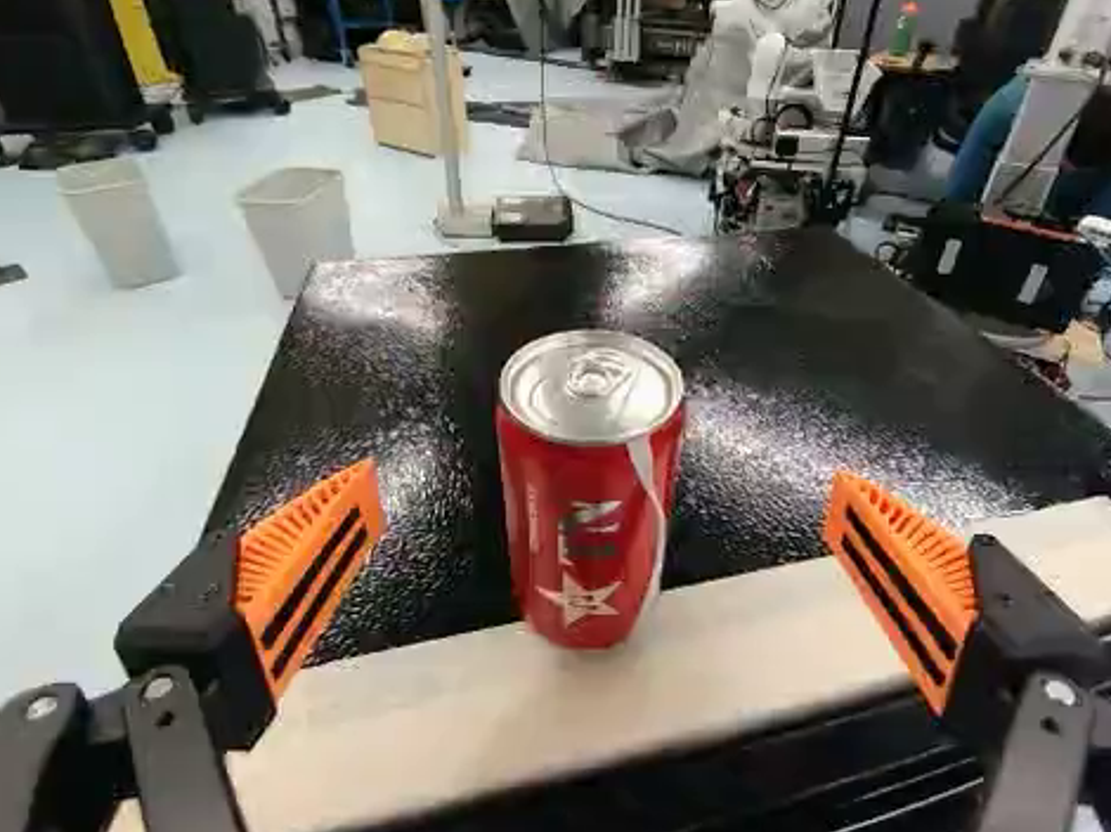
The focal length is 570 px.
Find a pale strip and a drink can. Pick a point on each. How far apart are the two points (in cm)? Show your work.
Pale strip: pixel (419, 717), depth ≈ 19.4 cm
Drink can: pixel (561, 530), depth ≈ 17.5 cm
Offset across the image ≈ 8.7 cm
Depth offset = 19.4 - 17.5 = 1.9 cm
Straight-line distance = √(offset across the image² + depth offset²) = √(8.7² + 1.9²) = 8.9 cm
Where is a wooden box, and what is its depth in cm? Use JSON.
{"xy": [405, 91], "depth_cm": 324.2}
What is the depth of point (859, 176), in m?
2.15
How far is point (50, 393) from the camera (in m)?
1.49
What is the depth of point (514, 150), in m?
3.60
